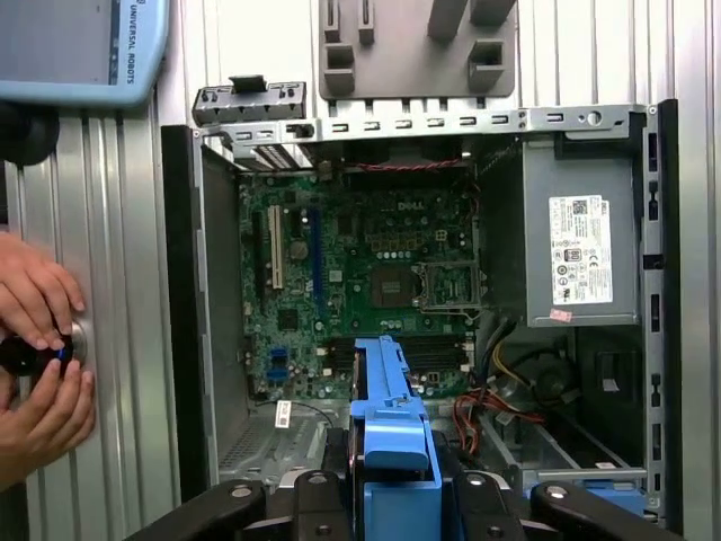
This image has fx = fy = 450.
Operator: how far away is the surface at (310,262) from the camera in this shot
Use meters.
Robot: 0.472 m
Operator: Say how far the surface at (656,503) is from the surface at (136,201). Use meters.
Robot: 0.554 m
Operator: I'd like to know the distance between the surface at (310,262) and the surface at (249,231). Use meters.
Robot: 0.072 m
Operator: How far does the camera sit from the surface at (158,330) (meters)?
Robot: 0.501 m
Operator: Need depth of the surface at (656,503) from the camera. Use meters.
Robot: 0.314 m
